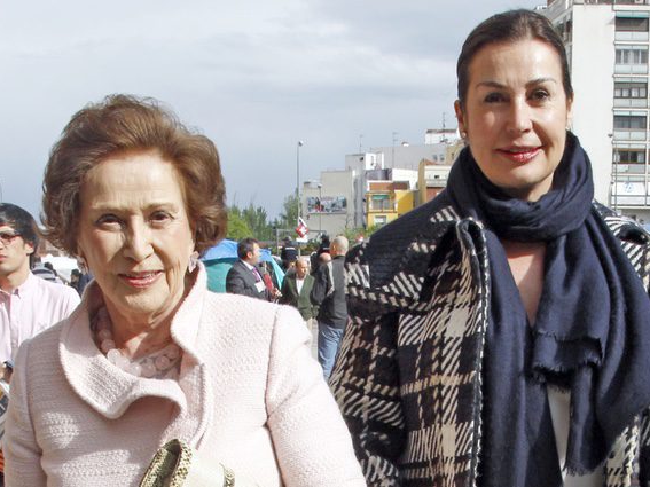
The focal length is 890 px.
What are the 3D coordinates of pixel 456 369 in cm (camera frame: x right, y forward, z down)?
(31, 212, 30)

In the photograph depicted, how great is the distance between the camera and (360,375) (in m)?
2.33

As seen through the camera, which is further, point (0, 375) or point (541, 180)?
point (0, 375)

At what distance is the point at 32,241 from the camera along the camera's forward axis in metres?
4.87

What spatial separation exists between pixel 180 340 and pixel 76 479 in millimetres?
348

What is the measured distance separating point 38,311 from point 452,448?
3.10m

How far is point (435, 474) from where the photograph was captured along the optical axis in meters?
2.15

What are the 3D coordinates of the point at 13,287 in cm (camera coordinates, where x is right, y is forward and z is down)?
(-162, 464, 23)

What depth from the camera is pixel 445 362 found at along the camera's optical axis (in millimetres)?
2149

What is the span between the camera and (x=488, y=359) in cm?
212

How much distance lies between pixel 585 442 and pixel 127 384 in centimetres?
105

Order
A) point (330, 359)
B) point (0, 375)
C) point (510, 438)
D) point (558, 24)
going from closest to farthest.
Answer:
point (510, 438)
point (0, 375)
point (330, 359)
point (558, 24)

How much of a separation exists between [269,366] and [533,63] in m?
1.01

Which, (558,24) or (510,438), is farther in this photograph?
(558,24)

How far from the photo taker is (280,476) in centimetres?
183

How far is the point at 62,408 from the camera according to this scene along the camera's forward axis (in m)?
1.90

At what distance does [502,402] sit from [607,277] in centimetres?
42

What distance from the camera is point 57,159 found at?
1.98m

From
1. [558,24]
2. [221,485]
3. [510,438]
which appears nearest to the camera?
[221,485]

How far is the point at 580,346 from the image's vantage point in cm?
209

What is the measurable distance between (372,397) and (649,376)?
26.9 inches

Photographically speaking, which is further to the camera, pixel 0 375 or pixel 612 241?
pixel 0 375

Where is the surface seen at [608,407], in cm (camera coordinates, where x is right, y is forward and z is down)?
(66, 206, 38)
